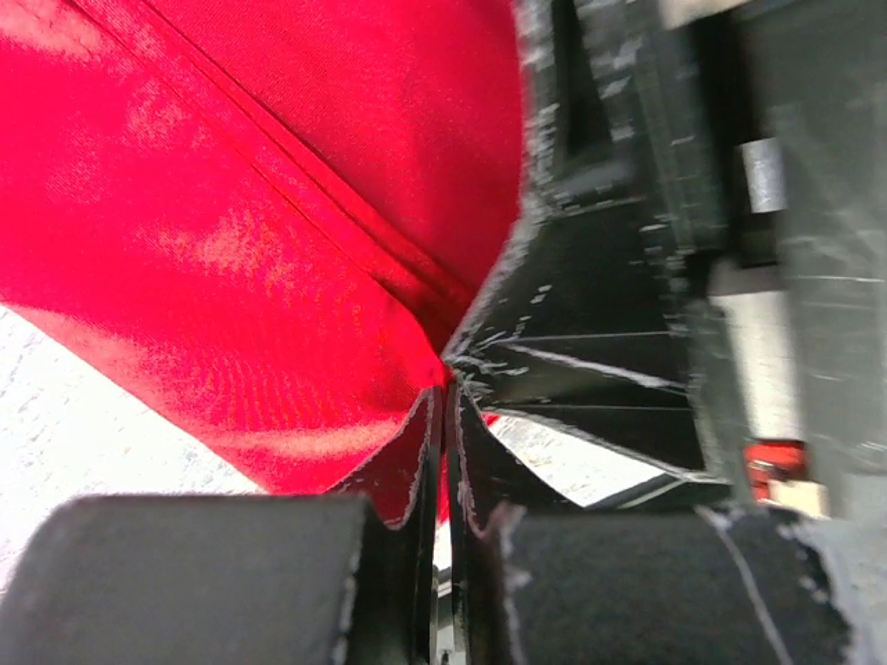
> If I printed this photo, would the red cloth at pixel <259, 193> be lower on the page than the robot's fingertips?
No.
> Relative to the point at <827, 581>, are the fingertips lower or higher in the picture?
Higher.
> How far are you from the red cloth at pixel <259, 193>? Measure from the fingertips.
7.6 centimeters.
